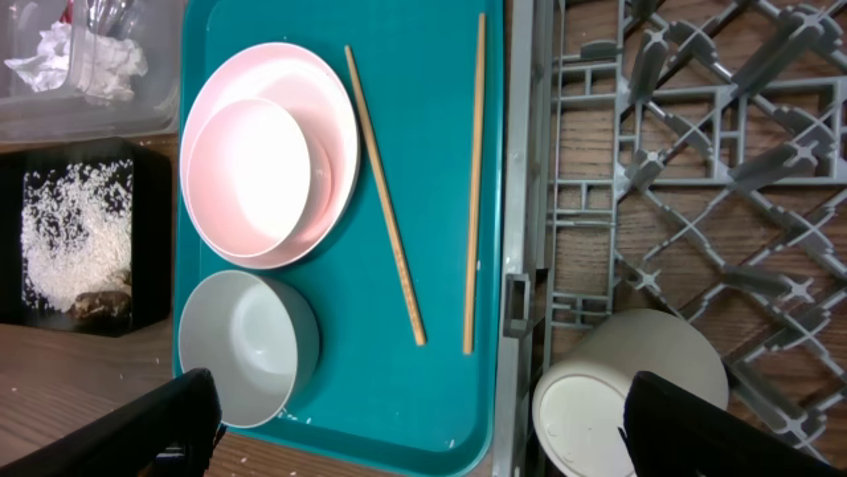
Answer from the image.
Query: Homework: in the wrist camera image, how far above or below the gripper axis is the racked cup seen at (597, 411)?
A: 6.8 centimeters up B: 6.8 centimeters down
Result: B
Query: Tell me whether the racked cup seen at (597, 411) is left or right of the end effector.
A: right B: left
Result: A
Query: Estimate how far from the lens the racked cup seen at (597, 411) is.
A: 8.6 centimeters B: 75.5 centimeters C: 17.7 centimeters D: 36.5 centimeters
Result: C
